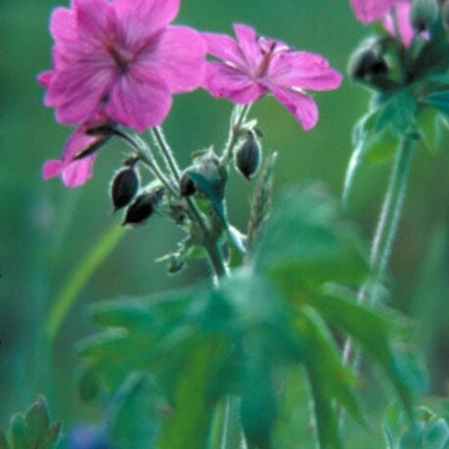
Estimate the camera's range to the hairy stem near 378,259. I need it in cm.
38.8 cm.
How far away does the dark seed pod near 248,155 sit from the point where this was shot? I need it in cm.
33.8 cm.
